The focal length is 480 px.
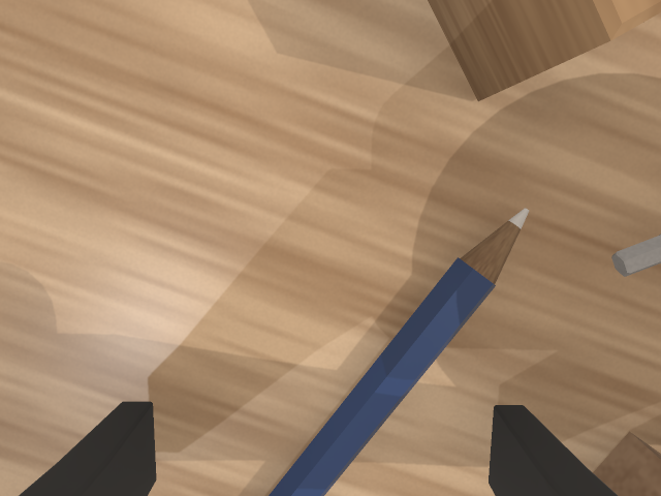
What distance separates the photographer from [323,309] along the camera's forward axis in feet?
0.361

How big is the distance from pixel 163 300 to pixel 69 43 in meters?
0.058

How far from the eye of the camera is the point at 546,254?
10.8cm

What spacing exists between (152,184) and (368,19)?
5.8cm

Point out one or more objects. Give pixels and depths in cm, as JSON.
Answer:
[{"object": "pencil", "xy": [401, 364], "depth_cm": 10.2}]

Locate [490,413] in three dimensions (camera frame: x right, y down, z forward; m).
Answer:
(0.038, 0.039, 0.114)

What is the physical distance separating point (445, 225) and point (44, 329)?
3.73 inches

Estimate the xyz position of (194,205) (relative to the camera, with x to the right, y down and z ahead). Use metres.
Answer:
(-0.030, -0.009, 0.106)

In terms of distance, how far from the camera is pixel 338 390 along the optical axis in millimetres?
113

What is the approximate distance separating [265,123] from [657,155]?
85 millimetres

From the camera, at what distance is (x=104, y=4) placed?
0.100m

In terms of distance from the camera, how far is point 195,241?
108 millimetres

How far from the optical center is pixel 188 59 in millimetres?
101

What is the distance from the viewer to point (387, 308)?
0.361 feet

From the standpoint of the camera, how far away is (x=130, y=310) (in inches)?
4.35
